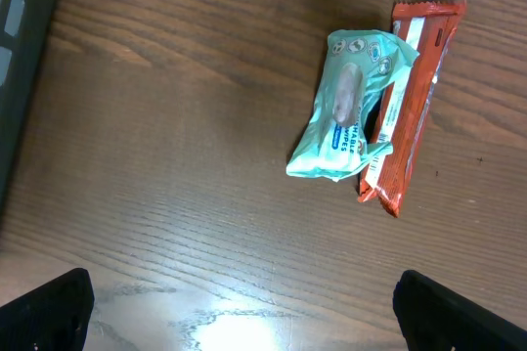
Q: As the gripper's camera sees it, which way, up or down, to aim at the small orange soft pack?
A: up
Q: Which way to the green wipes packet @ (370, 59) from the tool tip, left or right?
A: right
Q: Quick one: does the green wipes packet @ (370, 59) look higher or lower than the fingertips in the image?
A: higher
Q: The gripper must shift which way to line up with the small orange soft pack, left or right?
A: right
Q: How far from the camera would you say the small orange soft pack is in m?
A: 0.233
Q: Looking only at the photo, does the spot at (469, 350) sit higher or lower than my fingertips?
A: lower
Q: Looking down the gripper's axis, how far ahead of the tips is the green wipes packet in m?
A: 0.166
